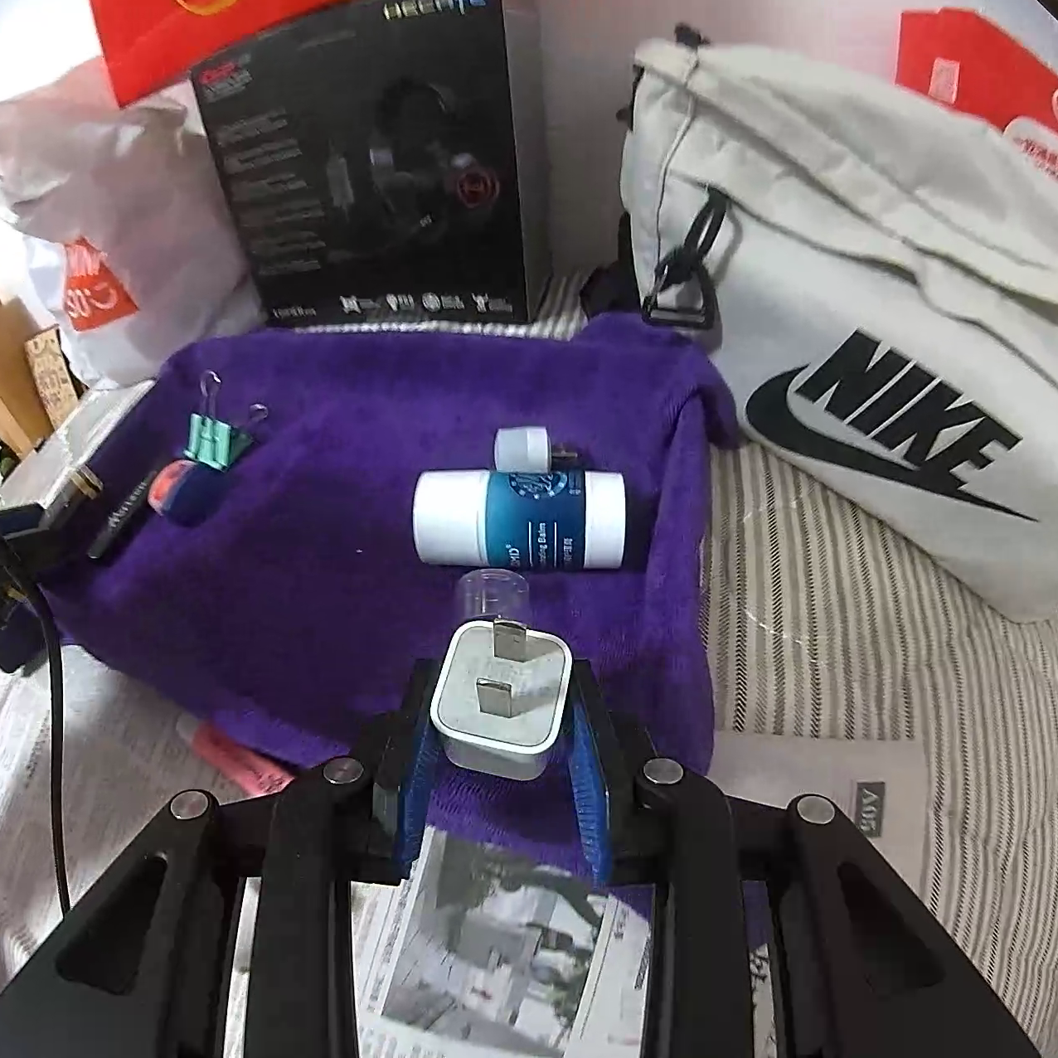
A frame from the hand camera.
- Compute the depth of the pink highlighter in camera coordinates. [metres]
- The pink highlighter is at a depth of 0.15 metres.
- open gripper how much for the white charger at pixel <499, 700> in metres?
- From the image, the width of the white charger at pixel <499, 700> is estimated at 0.03 metres.
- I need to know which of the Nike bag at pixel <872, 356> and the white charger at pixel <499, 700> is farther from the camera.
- For the Nike bag at pixel <872, 356> versus the white charger at pixel <499, 700>, the deeper object is the Nike bag.
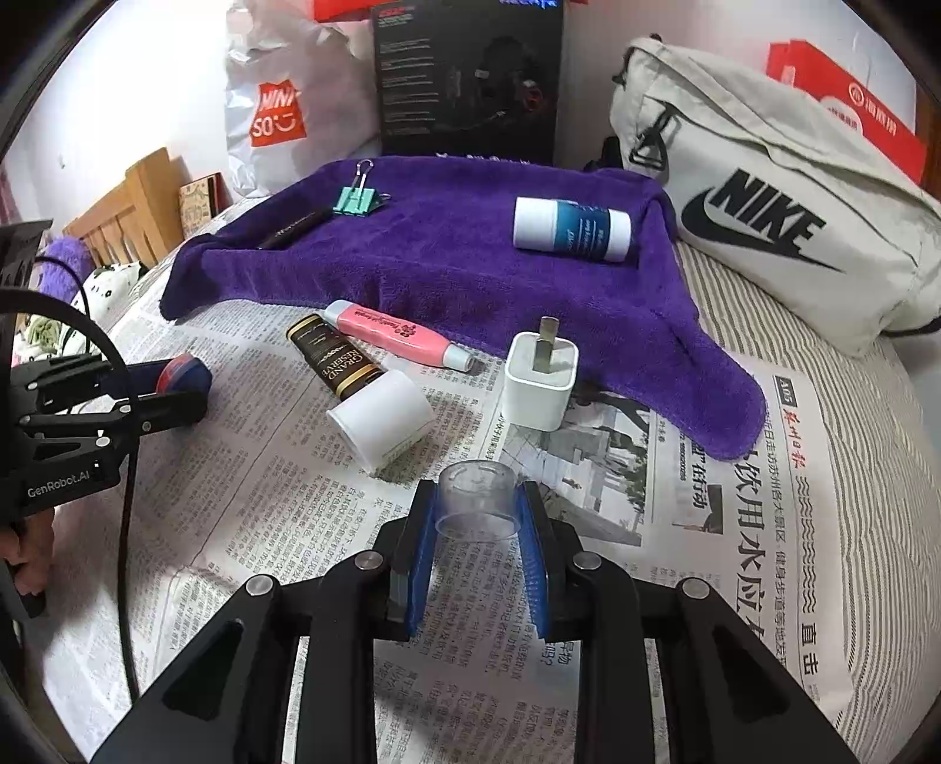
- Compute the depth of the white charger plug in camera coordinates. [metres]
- The white charger plug is at a depth of 0.13 metres.
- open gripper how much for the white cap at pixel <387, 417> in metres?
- From the image, the width of the white cap at pixel <387, 417> is estimated at 0.03 metres.
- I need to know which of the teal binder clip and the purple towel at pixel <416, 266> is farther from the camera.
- For the teal binder clip versus the purple towel at pixel <416, 266>, the deeper object is the teal binder clip.
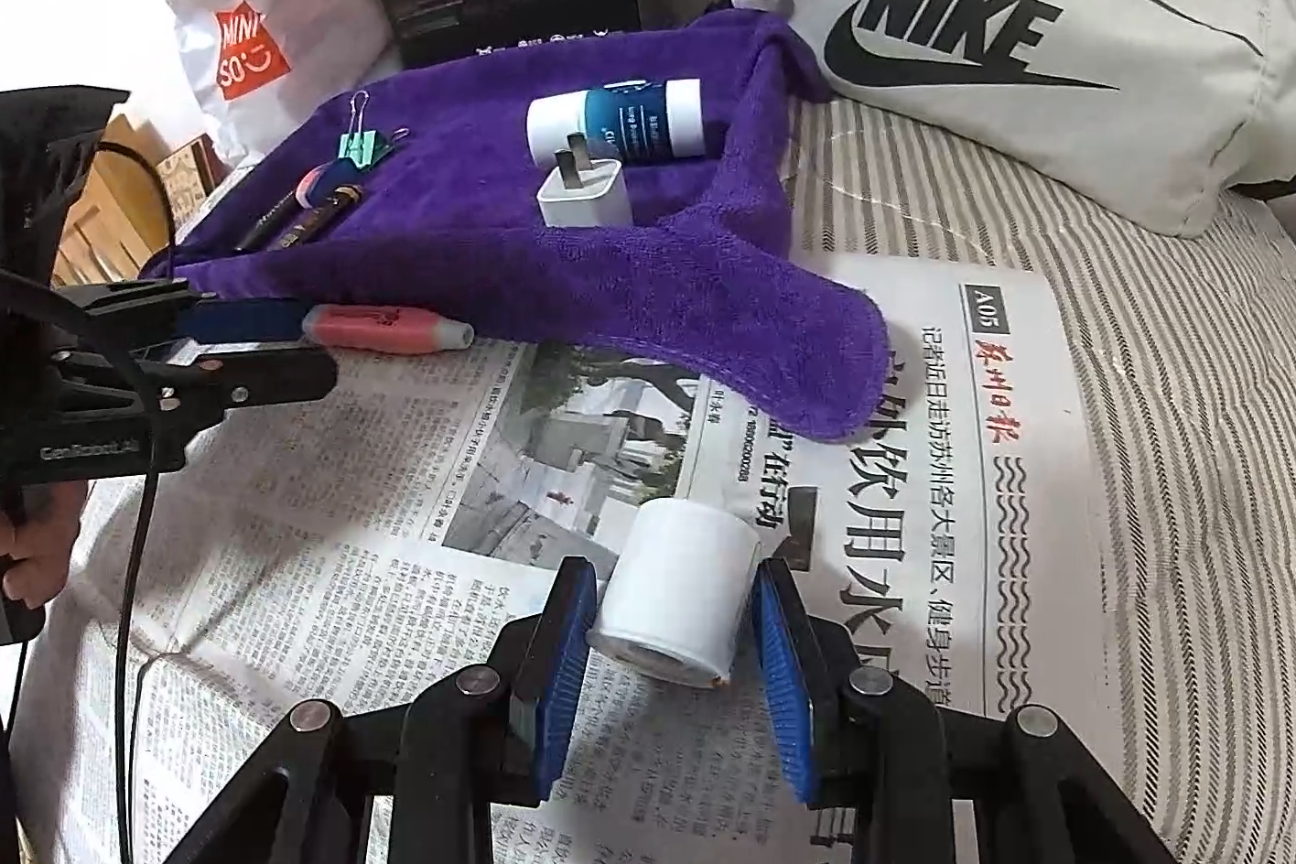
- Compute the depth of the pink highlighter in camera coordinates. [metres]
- The pink highlighter is at a depth of 0.19 metres.
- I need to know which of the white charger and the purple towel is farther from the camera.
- For the white charger versus the purple towel, the deeper object is the white charger.
